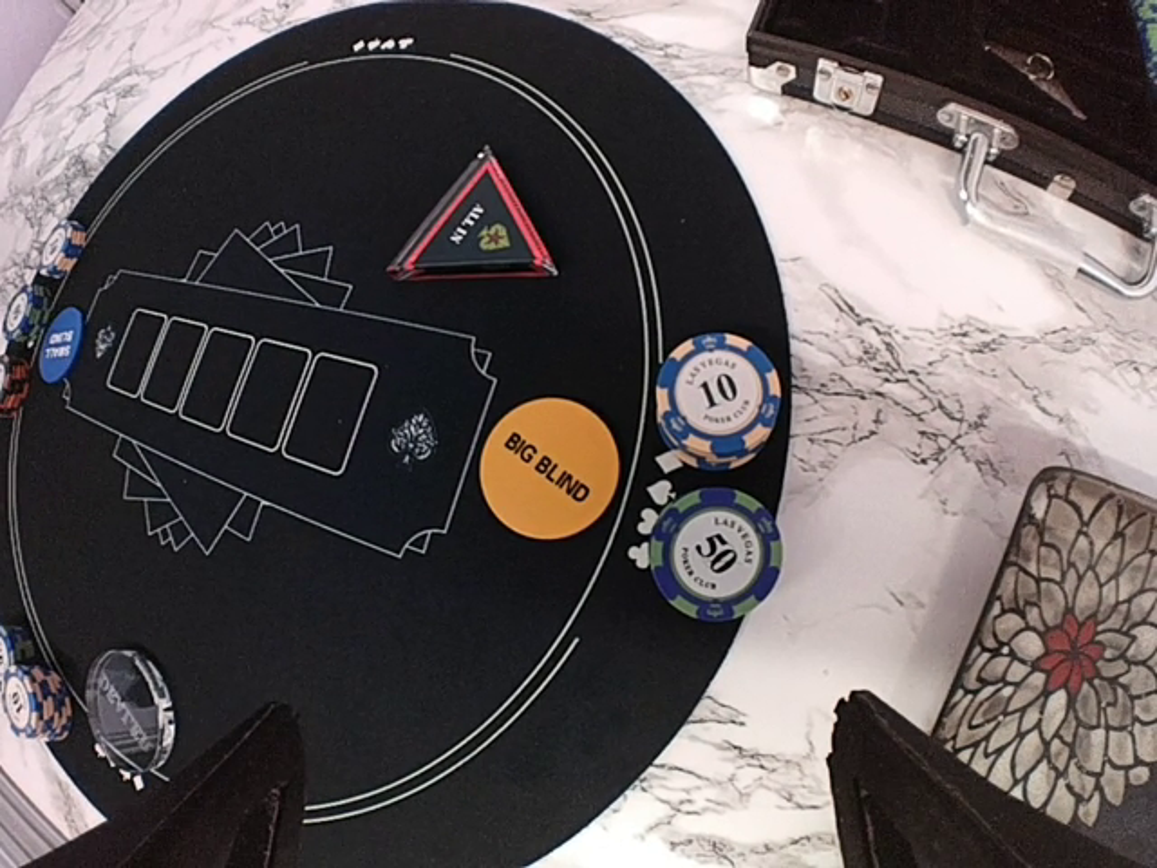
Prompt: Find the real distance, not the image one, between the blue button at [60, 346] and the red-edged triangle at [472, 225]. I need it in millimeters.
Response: 277 mm

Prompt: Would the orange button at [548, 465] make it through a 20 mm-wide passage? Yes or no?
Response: no

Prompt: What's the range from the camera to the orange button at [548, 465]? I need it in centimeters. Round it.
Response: 21 cm

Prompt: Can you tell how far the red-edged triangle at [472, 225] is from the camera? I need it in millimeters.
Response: 241 mm

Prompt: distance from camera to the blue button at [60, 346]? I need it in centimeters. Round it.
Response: 29 cm

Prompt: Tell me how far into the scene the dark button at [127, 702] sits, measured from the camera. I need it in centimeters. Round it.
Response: 22 cm

